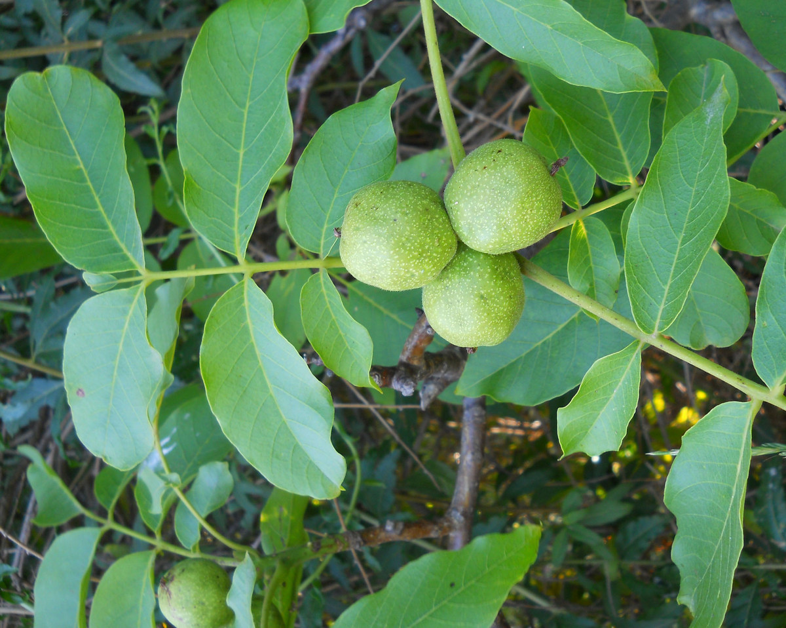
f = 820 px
Planning a pinch grasp on the brown twig at pixel (467, 472): how wide is it, in centimeters? Just the number.

1.1

Can you estimate how far the green stem at pixel (236, 270) is from the brown twig at pixel (467, 472), in centimeters? Just the number.

18.1

How wide is the green walnut fruit at pixel (396, 235), so I know how far to open the claw, in centimeters? Just the number.

4.1

